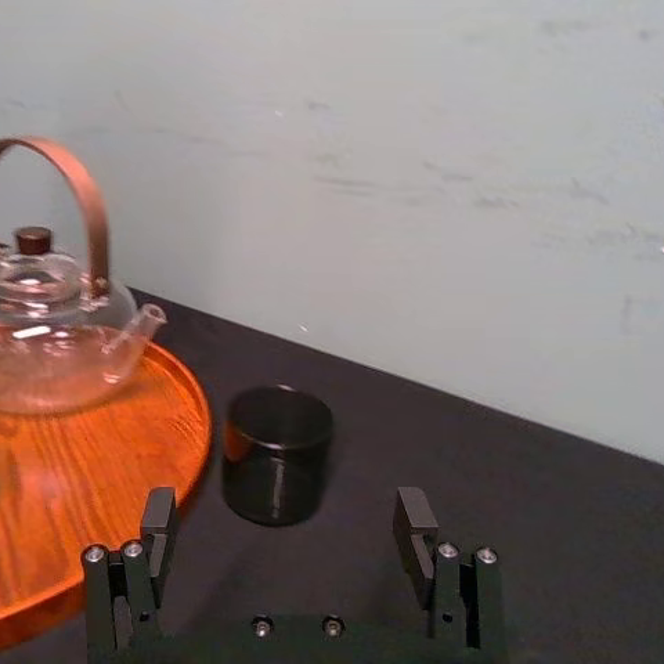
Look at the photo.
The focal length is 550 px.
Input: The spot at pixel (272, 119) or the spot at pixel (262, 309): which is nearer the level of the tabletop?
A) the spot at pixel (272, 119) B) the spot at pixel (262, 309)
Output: B
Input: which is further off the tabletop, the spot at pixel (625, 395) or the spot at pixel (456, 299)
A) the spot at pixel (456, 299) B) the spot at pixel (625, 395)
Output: A
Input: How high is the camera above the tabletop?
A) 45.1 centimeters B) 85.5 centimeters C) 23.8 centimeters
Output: C
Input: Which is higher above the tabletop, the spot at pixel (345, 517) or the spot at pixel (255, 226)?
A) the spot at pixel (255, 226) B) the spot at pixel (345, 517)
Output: A
